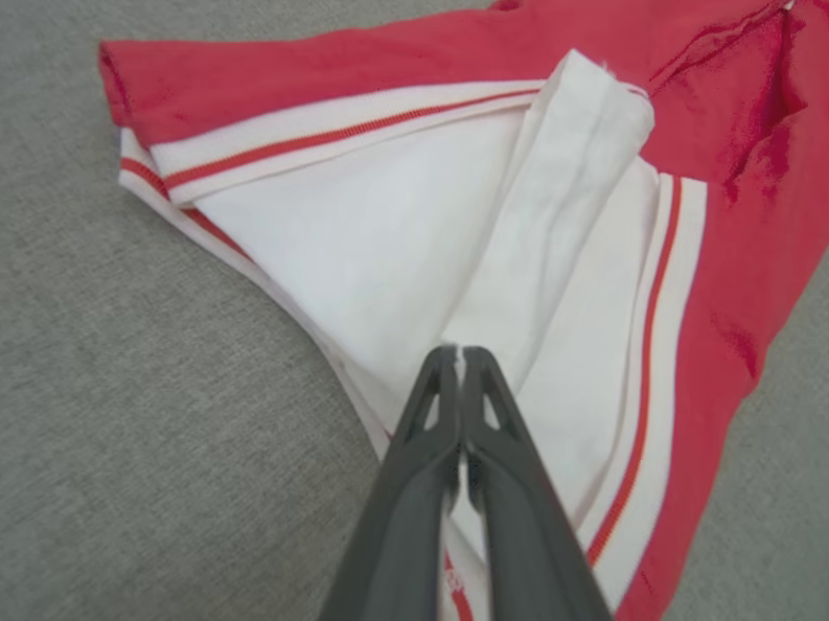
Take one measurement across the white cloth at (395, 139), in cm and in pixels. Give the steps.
True span ≈ 22.0 cm
Edges: (185, 41), (786, 321)
Apparent span = sqrt((786 - 185)^2 + (321 - 41)^2) = 663 px
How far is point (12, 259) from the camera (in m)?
0.124
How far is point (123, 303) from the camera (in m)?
0.128
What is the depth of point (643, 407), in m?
0.152
